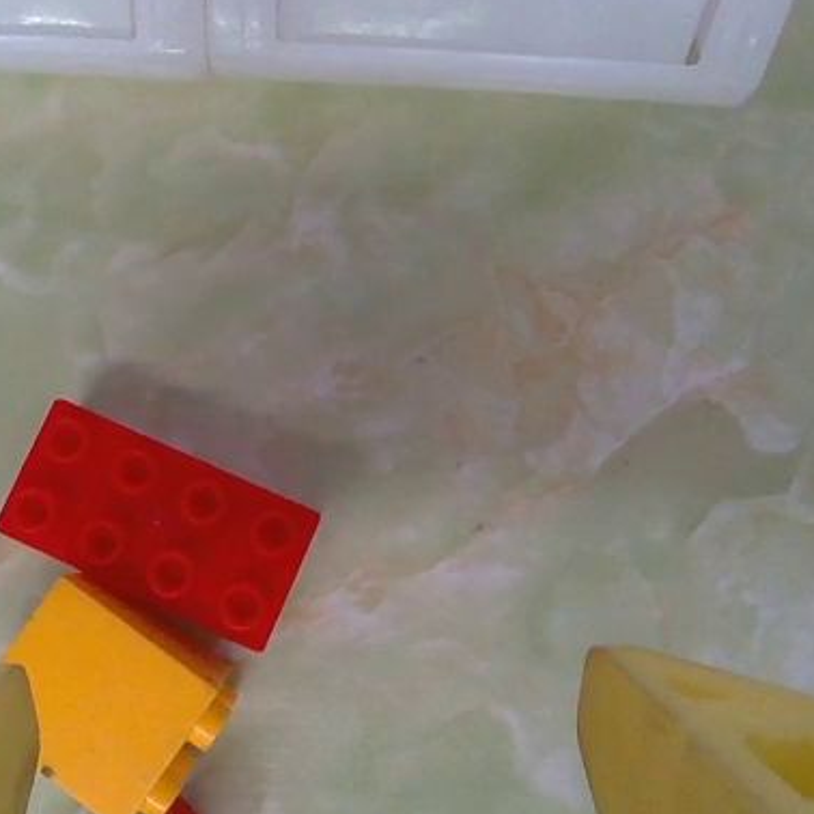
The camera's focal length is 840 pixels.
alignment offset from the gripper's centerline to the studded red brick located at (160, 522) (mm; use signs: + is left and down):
[29, 32]
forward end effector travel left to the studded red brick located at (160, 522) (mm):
79
